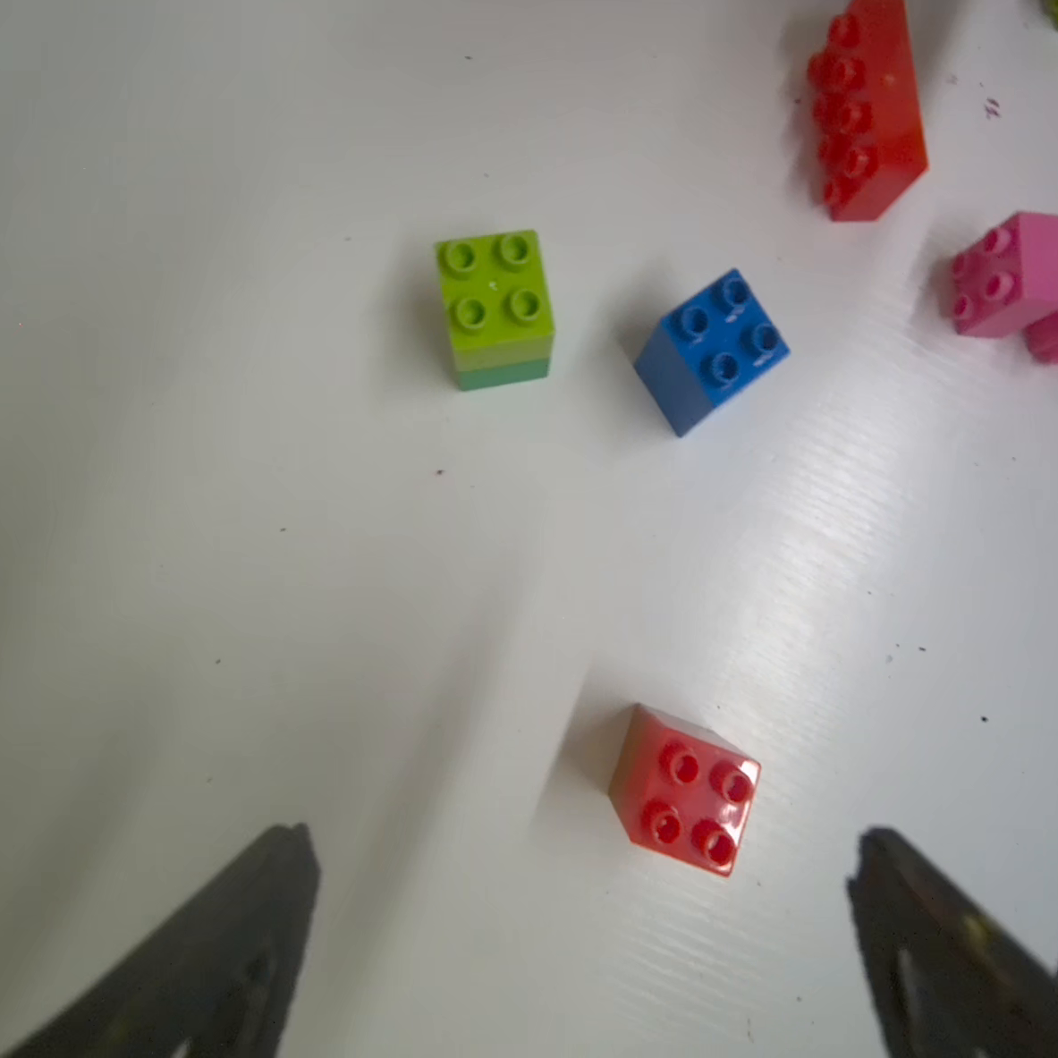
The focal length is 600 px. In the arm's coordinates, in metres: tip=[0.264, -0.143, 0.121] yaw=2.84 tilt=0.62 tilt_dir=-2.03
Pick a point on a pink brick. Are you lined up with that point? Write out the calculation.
Pink brick: pixel (1011, 273)
Spot straight below the gripper: (545, 725)
Error right in the image ≈ 0.167 m
Error up in the image ≈ 0.150 m
Image right, in the arm's axes = (cos(yaw), sin(yaw)) = (cos(2.84), sin(2.84)) = (-0.955, 0.297)
Image up, in the arm's axes = (-sin(yaw), cos(yaw)) = (-0.297, -0.955)
Move = error right × image right + error up × image up = 0.167 × (-0.955, 0.297) + 0.150 × (-0.297, -0.955) = (-0.204, -0.094) m
New position = tip + move = (0.264, -0.143) + (-0.204, -0.094) = (0.060, -0.237) m
Length of the move = √((-0.204)² + (-0.094)²) = 0.225 m
Lined up (within 0.02 m)? 0.225 ≥ 0.02, so no
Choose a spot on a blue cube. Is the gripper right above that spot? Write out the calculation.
Blue cube: pixel (713, 348)
Spot straight below the gripper: (545, 725)
Error right in the image ≈ 0.050 m
Error up in the image ≈ 0.113 m
Image right, in the arm's axes = (cos(yaw), sin(yaw)) = (cos(2.84), sin(2.84)) = (-0.955, 0.297)
Image up, in the arm's axes = (-sin(yaw), cos(yaw)) = (-0.297, -0.955)
Move = error right × image right + error up × image up = 0.050 × (-0.955, 0.297) + 0.113 × (-0.297, -0.955) = (-0.081, -0.093) m
New position = tip + move = (0.264, -0.143) + (-0.081, -0.093) = (0.183, -0.236) m
Length of the move = √((-0.081)² + (-0.093)²) = 0.123 m
Lined up (within 0.02 m)? 0.123 ≥ 0.02, so no
